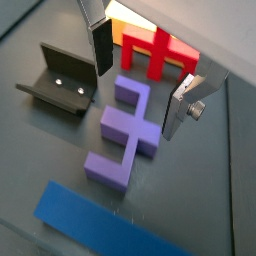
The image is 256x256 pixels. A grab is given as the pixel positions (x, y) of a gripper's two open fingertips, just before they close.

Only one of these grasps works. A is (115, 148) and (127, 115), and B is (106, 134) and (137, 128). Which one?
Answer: A

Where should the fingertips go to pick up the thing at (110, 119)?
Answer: [[114, 149], [144, 165]]

